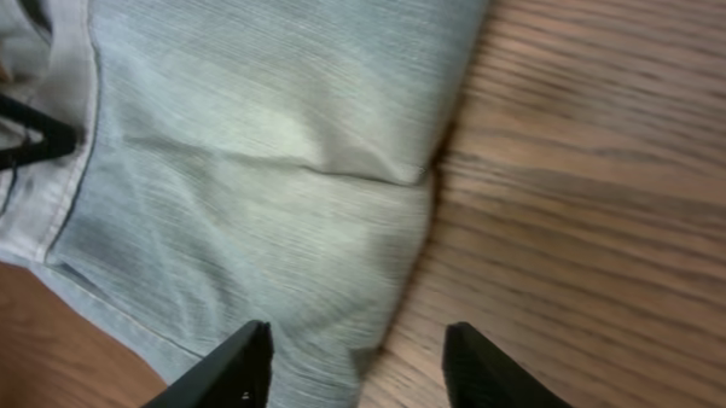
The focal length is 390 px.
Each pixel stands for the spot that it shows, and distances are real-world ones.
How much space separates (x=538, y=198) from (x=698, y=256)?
5.8cm

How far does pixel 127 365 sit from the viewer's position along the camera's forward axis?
0.289m

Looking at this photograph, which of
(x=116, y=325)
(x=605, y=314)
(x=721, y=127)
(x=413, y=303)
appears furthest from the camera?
(x=116, y=325)

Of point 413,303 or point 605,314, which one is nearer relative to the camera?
point 605,314

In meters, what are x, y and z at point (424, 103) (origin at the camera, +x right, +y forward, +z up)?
(0.025, 0.157, 0.041)

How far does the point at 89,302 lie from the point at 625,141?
291mm

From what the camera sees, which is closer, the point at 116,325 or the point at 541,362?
the point at 541,362

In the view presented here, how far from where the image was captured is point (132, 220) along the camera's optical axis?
221 millimetres

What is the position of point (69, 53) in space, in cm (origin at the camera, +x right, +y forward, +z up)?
(-16.8, 21.8, 8.6)

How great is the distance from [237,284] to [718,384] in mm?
206

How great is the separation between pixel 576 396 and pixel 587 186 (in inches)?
3.53

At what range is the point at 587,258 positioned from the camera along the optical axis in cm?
15.8

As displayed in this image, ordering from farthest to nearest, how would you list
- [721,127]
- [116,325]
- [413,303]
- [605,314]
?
[116,325]
[413,303]
[605,314]
[721,127]

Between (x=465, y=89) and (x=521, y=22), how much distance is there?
33 mm

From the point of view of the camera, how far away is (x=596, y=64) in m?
0.146

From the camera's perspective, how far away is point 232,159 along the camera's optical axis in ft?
0.623

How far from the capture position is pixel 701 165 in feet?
0.456

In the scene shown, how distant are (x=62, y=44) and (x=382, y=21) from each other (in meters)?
0.192

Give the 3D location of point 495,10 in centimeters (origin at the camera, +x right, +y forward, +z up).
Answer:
(5.4, 15.7, 7.8)

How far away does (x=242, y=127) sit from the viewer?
185 millimetres

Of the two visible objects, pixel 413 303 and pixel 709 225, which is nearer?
pixel 709 225

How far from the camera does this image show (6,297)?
345 mm

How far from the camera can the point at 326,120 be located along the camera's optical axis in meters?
0.171
